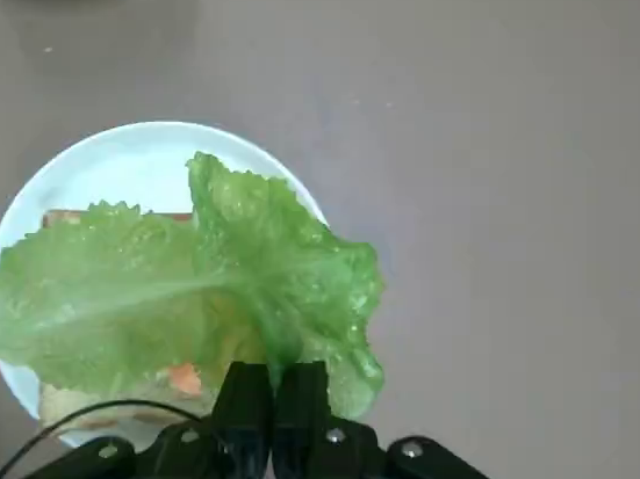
What's the distance from my viewpoint to point (231, 222)?
Depth: 14.7 centimetres.

Distance from point (358, 233) to point (231, 222)?
Close to 13.1 centimetres.

Is the gap between the camera and point (358, 233) smaller than 21 centimetres? Reply YES or NO.
NO

Checking: how far is point (224, 12) from point (486, 280)?
The distance is about 22.3 centimetres.

I want to know how far point (568, 443) is from point (433, 267).
14.2 centimetres

Let me know the depth of point (486, 280).
Around 27.7 centimetres.

Distance from camera to point (568, 443): does it exceed 40 centimetres? Reply YES or NO.
NO

